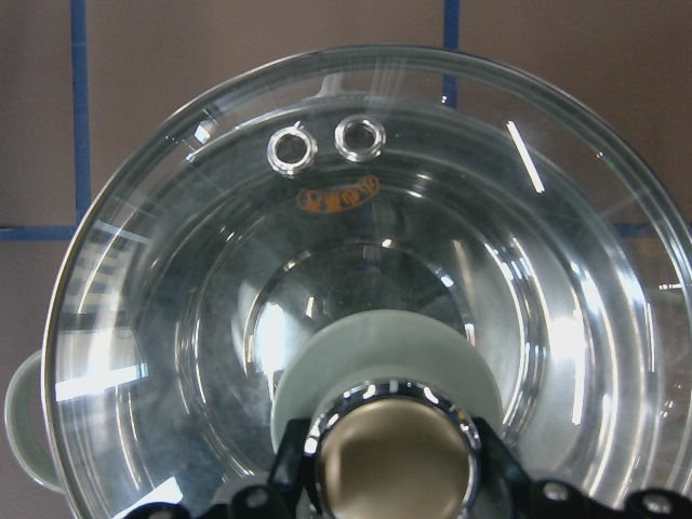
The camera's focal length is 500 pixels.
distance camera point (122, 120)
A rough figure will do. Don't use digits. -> Thirty-two centimetres.
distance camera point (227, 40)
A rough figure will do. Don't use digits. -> Thirty-two centimetres.
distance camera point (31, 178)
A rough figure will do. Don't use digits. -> Thirty-three centimetres.
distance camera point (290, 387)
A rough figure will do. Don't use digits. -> Sixteen centimetres.
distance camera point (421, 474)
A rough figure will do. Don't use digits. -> Thirteen centimetres.
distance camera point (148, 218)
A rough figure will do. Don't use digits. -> Twenty centimetres.
